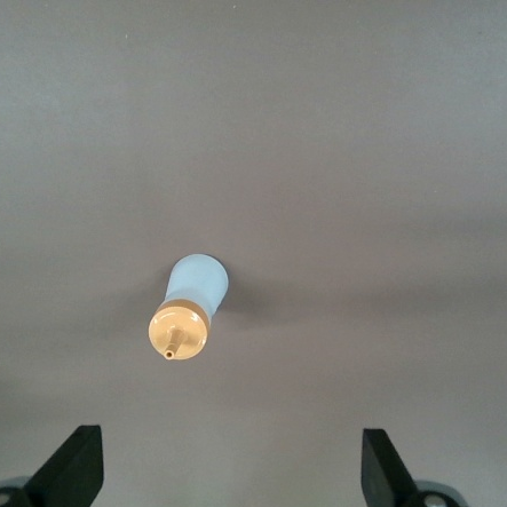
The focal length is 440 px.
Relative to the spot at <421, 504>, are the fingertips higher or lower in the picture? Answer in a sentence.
In the picture, the fingertips appear higher than the spot at <421, 504>.
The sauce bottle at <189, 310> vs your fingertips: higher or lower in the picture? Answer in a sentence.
In the picture, the sauce bottle at <189, 310> appears higher than the fingertips.
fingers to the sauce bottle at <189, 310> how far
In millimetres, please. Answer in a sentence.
The straight-line distance between the gripper tips and the sauce bottle at <189, 310> is 239 millimeters.
